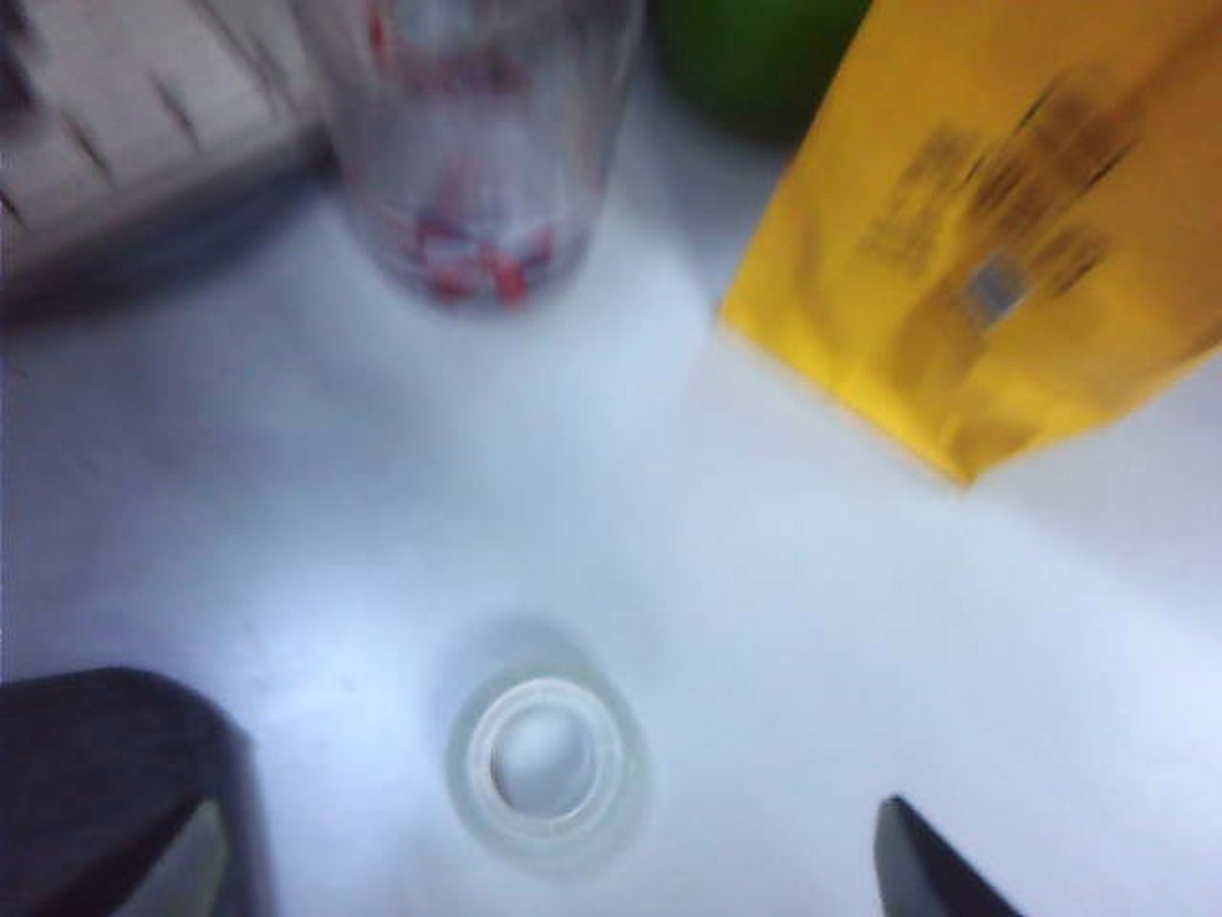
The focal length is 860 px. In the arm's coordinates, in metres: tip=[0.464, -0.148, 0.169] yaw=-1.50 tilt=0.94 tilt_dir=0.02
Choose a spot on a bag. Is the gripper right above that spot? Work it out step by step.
Bag: pixel (993, 251)
Spot straight below the gripper: (545, 837)
Error right in the image ~ 0.091 m
Error up in the image ~ 0.119 m
Image right, in the arm's axes = (cos(yaw), sin(yaw)) = (cos(-1.50), sin(-1.50)) = (0.071, -0.997)
Image up, in the arm's axes = (-sin(yaw), cos(yaw)) = (0.997, 0.071)
Move = error right * image right + error up * image up = 0.091 * (0.071, -0.997) + 0.119 * (0.997, 0.071) = (0.125, -0.082) m
Goal = tip + move = (0.464, -0.148) + (0.125, -0.082) = (0.589, -0.230) m
Distance to move = sqrt(0.125**2 + (-0.082)**2) = 0.149 m
Lined up (within 0.02 m)? 0.149 >= 0.02, so no
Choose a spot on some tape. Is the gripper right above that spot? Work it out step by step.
Tape: pixel (548, 767)
Spot straight below the gripper: (545, 837)
Error right in the image ~ -0.001 m
Error up in the image ~ 0.016 m
Image right, in the arm's axes = (cos(yaw), sin(yaw)) = (cos(-1.50), sin(-1.50)) = (0.071, -0.997)
Image up, in the arm's axes = (-sin(yaw), cos(yaw)) = (0.997, 0.071)
Move = error right * image right + error up * image up = -0.001 * (0.071, -0.997) + 0.016 * (0.997, 0.071) = (0.016, 0.002) m
Goal = tip + move = (0.464, -0.148) + (0.016, 0.002) = (0.480, -0.146) m
Distance to move = sqrt(0.016**2 + 0.002**2) = 0.016 m
Lined up (within 0.02 m)? 0.016 < 0.02, so yes
